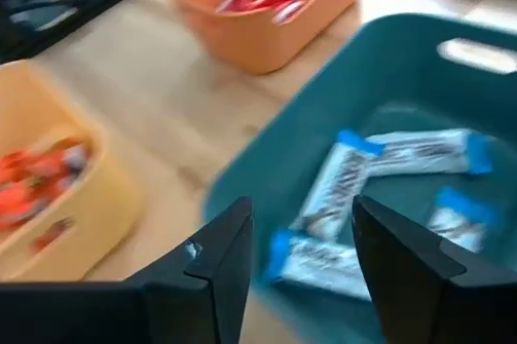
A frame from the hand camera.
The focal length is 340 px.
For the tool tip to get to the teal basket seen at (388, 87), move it seventy-four millimetres to the right, fifteen millimetres up and one hundred sixty-nine millimetres forward.
